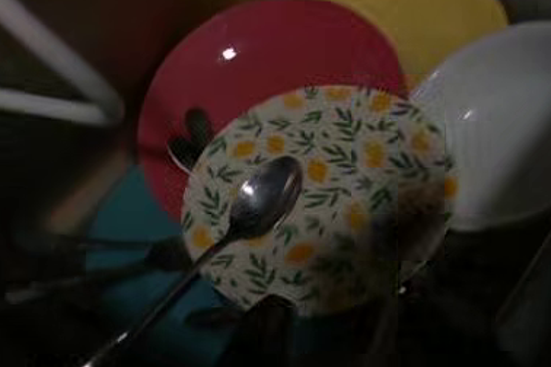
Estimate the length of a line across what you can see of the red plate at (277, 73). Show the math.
Physical size ≈ 20.8 cm
Endpoints: (140, 149), (370, 23)
Apparent size = √((370 - 140)² + (149 - 23)²) = 262 px
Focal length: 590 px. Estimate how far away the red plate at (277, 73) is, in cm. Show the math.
Distance from the camera = focal length × physical size / apparent size = 590 × 20.8 / 262 = 46.8 cm
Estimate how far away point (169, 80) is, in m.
0.492
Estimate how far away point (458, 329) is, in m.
0.084
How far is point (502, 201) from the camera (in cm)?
40.3
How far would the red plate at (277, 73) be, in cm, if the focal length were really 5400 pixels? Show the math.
Distance from the camera = focal length × physical size / apparent size = 5400 × 20.8 / 262 = 428.7 cm
